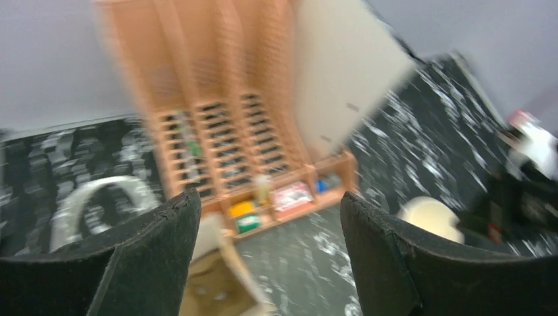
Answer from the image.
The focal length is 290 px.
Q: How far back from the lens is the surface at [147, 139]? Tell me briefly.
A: The depth is 60 cm.
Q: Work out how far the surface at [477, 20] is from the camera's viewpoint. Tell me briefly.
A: Maybe 69 cm.
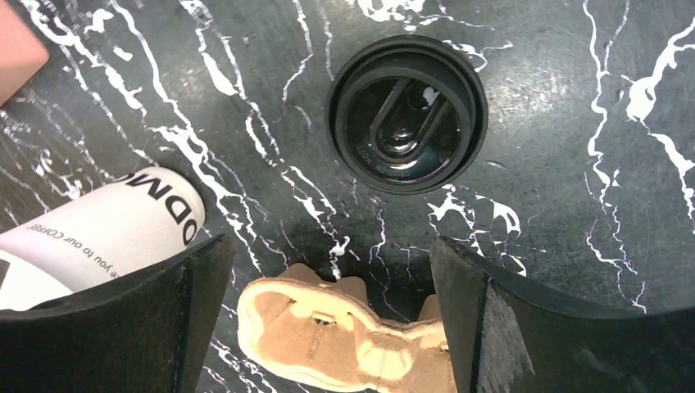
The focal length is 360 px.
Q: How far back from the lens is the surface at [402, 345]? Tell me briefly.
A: The depth is 23 cm.
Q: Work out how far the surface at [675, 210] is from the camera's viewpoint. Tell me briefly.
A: Maybe 20 cm.
